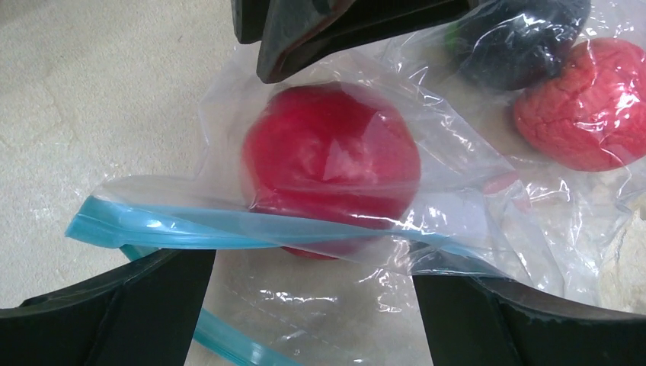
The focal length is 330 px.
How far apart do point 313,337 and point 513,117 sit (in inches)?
6.85

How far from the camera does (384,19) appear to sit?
10.1 cm

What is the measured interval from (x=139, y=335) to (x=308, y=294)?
9.5 cm

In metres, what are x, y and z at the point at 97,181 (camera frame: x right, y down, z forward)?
(-0.112, -0.001, 0.159)

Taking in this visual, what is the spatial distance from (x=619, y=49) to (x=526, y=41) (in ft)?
0.144

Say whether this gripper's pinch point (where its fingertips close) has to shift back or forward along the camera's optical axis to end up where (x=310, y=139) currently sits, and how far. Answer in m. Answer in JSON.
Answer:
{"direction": "back", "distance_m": 0.037}

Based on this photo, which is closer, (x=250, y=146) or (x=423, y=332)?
(x=250, y=146)

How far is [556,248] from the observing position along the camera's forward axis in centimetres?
20.5

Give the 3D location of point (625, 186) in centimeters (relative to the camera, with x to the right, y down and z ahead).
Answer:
(20.3, 0.1, 22.1)

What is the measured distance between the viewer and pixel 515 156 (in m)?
0.205

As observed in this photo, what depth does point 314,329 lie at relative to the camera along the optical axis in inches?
6.70

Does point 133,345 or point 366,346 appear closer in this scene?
point 133,345

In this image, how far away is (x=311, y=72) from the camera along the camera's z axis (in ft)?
0.612

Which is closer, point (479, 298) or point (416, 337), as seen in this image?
point (479, 298)

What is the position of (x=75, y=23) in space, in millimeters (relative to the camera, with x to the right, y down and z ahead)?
(-129, -83, 167)

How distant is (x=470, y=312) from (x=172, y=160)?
0.150m

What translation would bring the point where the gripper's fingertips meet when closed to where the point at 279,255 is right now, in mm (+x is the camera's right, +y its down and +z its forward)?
(-18, 13, 23)

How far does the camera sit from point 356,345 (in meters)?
0.173

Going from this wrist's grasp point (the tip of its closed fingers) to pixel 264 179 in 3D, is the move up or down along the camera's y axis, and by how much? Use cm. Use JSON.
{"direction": "up", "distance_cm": 2.6}

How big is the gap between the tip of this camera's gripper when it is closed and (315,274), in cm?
3.5

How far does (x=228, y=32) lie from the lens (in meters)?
0.183

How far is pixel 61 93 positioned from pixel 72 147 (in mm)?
28

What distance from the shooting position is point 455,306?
96mm

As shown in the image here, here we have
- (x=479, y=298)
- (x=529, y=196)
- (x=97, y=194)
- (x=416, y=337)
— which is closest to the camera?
(x=479, y=298)

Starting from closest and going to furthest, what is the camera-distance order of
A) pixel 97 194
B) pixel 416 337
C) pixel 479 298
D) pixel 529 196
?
pixel 479 298 → pixel 97 194 → pixel 416 337 → pixel 529 196

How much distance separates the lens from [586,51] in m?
0.170

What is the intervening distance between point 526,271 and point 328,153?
6.36 inches
